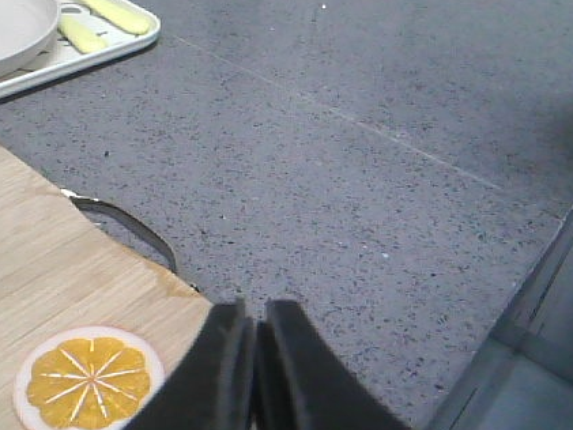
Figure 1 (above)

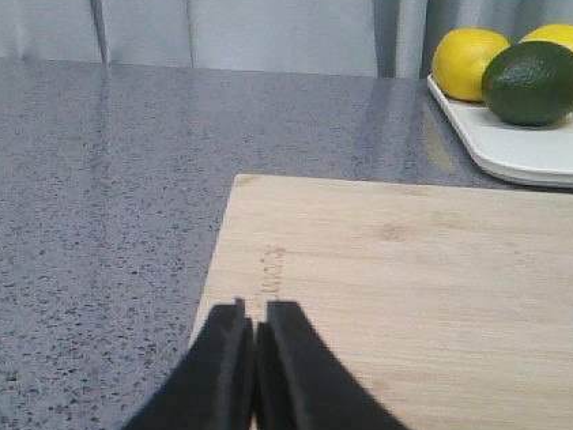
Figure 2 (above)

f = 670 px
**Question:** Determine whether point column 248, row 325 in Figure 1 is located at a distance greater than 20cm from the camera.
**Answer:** No.

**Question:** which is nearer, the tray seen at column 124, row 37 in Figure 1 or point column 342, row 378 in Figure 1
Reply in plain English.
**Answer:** Point column 342, row 378 in Figure 1, I think.

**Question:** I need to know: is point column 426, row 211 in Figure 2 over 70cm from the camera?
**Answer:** No.

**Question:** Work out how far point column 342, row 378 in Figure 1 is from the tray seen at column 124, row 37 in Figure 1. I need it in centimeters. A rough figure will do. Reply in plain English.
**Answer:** ~49cm

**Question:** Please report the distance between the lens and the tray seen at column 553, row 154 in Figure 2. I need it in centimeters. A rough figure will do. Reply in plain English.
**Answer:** Around 49cm.

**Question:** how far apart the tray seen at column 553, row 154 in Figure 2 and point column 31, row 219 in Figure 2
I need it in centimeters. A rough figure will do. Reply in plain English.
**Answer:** Somewhere around 36cm.

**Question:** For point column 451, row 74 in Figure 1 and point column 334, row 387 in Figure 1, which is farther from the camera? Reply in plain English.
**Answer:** Point column 451, row 74 in Figure 1, by depth.

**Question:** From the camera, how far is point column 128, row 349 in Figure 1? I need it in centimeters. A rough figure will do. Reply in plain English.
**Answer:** Looks like 29cm.

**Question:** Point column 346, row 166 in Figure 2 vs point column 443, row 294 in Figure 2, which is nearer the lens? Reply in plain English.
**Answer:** Point column 443, row 294 in Figure 2, I think.

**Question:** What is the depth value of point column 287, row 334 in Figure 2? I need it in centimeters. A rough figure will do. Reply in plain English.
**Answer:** About 11cm.

